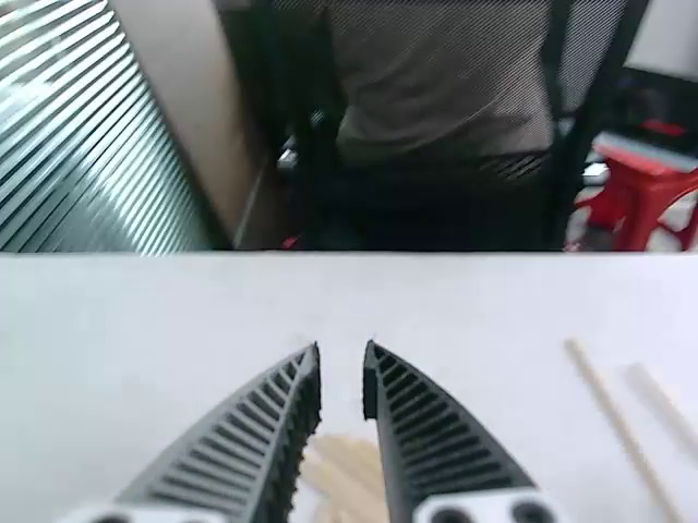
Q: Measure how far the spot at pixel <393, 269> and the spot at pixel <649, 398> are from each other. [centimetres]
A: About 20.5 centimetres.
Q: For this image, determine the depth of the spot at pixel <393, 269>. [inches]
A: About 16.9 inches.
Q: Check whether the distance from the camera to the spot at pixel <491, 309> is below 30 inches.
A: Yes.
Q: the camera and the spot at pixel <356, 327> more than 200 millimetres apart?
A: Yes.
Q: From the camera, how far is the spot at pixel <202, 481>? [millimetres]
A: About 82 millimetres.
